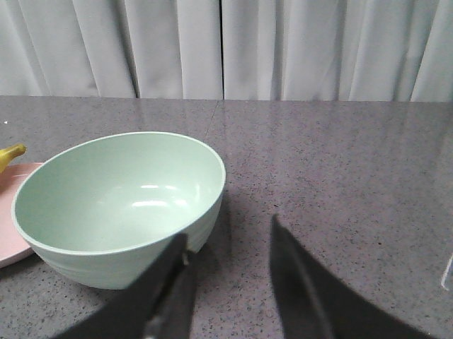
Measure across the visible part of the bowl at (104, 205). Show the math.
Real size: about 18.5 cm
Edge pixels: (34, 250), (218, 156)
Size in the image = sqrt((218 - 34)^2 + (250 - 156)^2) = 207 px
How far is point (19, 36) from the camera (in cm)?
73.8
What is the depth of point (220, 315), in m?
0.319
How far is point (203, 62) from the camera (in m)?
0.725
